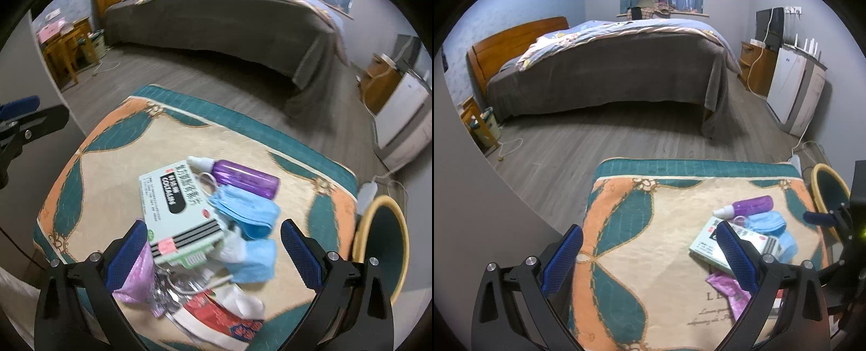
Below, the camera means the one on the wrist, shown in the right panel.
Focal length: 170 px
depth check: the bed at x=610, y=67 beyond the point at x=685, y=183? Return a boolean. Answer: true
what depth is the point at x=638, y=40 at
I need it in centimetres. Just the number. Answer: 54.9
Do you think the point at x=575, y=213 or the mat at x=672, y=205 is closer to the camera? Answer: mat at x=672, y=205
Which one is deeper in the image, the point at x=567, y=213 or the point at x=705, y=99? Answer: point at x=705, y=99
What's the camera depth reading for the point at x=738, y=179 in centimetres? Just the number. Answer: 31.4
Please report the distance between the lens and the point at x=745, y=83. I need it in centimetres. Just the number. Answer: 127.3
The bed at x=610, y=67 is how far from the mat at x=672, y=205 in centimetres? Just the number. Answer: 72.8
